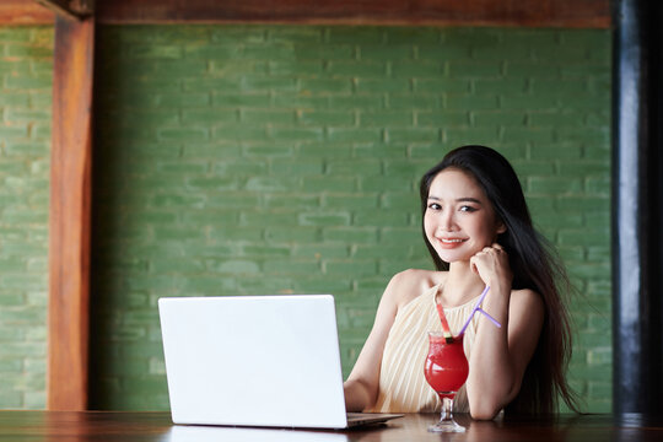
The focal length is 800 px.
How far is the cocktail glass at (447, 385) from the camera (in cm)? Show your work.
Edges: (442, 331), (442, 432)
True size ≈ 19.7 cm
Size in the image = 432 - 331 = 101 px
Depth = focal length × true size / size in the image = 800 × 19.7 / 101 = 156.0 cm
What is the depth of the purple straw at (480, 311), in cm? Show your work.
Edges: (458, 334), (498, 322)
True size ≈ 9.7 cm
Size in the image = √((498 - 458)² + (334 - 322)²) = 42 px
Depth = focal length × true size / size in the image = 800 × 9.7 / 42 = 184.8 cm
